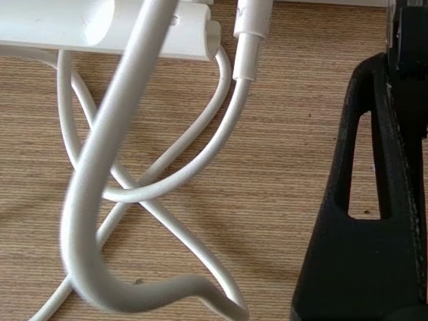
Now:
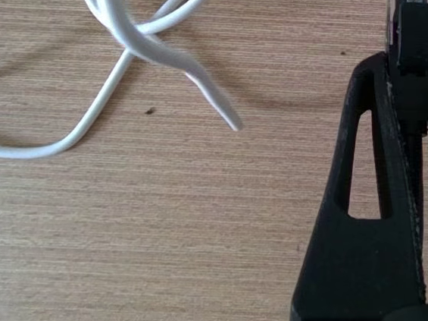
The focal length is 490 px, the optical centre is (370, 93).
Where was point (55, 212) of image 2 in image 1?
out of view
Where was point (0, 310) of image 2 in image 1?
out of view
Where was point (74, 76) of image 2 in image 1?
[48, 240]
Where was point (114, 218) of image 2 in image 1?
out of view
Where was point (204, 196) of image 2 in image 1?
out of view
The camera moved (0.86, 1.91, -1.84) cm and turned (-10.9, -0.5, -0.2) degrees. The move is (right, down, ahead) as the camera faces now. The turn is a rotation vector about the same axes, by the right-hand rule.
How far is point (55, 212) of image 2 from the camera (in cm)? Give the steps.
In image 1: out of view, so can't triangulate
Estimated depth ≈ 15.0 cm
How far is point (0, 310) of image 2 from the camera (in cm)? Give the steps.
In image 1: out of view, so can't triangulate
Estimated depth ≈ 14.8 cm
